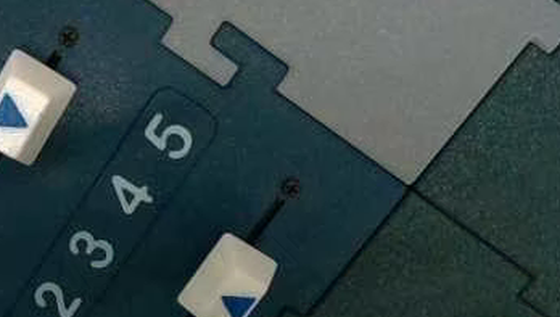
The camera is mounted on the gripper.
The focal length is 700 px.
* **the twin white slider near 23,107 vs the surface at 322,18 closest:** The twin white slider near 23,107
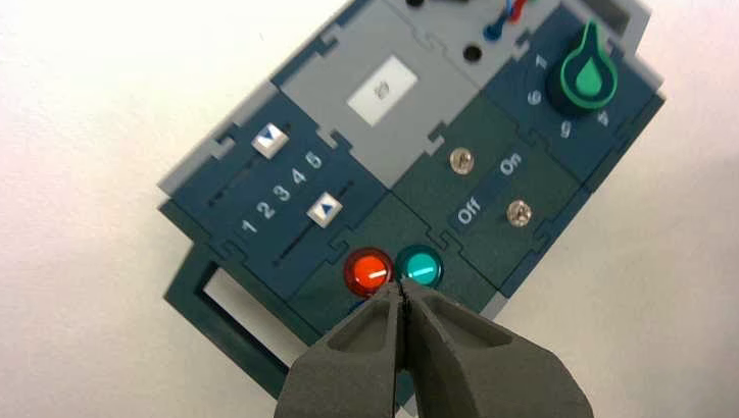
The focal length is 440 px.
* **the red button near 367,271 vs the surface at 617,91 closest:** The red button near 367,271
